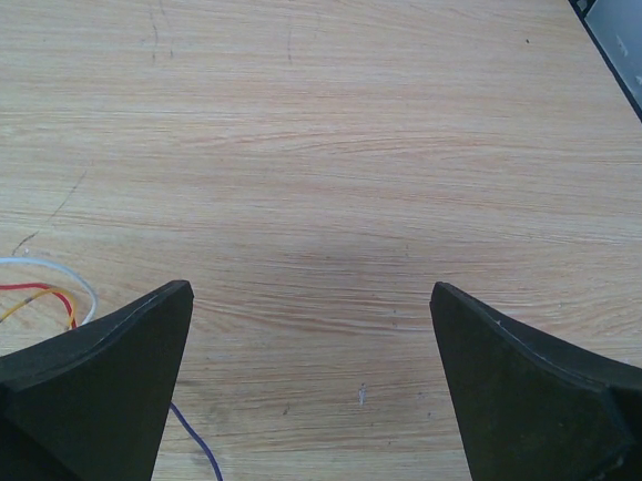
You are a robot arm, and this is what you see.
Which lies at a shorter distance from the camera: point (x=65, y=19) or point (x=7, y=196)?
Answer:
point (x=7, y=196)
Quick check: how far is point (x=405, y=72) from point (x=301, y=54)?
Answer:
3.2 in
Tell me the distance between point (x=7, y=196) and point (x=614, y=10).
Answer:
21.9 in
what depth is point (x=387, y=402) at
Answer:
8.0 in
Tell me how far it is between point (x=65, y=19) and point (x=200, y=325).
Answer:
11.0 in
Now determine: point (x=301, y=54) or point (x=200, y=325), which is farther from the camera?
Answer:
point (x=301, y=54)
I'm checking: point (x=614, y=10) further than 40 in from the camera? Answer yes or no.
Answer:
no
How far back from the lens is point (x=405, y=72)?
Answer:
13.2 in
